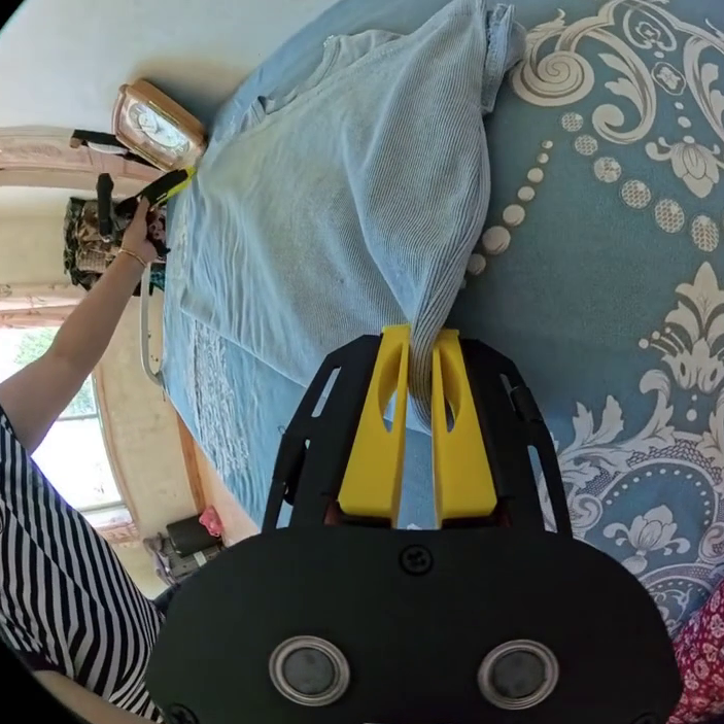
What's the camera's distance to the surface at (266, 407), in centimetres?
47.5 cm

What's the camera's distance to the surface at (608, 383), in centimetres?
14.3 cm

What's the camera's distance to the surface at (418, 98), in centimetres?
16.8 cm

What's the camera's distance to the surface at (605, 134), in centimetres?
11.3 cm

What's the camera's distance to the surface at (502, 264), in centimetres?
19.0 cm

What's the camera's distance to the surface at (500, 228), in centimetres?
18.7 cm

